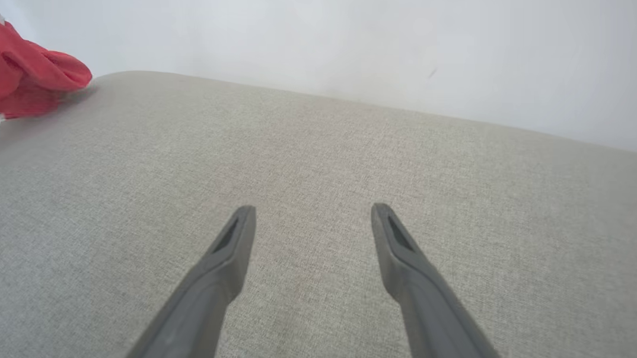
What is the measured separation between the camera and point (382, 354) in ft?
0.474

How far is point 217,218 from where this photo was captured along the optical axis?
0.221 meters

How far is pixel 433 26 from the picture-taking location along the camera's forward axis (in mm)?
438

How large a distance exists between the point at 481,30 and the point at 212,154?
404 millimetres

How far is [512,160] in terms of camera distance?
263 millimetres

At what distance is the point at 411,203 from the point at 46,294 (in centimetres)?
27.0

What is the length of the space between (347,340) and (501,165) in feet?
0.683

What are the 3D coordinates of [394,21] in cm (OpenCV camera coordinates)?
(11.7, -24.1, 45.7)

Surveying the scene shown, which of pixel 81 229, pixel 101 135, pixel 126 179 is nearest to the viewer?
pixel 81 229

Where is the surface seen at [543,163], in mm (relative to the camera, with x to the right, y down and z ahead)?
(206, -14, 257)

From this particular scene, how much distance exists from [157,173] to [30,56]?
246mm

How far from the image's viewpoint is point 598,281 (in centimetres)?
16.4

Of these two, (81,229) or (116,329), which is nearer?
(116,329)

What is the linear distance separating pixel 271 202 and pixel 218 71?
1.721ft

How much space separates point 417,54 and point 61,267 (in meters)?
0.508

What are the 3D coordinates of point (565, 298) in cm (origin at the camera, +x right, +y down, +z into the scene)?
(14.7, 7.1, 15.8)

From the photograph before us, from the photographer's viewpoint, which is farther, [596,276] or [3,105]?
[3,105]

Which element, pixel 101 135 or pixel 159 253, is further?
pixel 101 135

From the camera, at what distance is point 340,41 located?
508 millimetres

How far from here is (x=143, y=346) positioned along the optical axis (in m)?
0.058

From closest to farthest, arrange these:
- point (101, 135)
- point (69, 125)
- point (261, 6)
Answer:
point (101, 135) < point (69, 125) < point (261, 6)

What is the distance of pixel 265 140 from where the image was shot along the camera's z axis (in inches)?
11.79

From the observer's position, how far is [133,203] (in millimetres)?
241
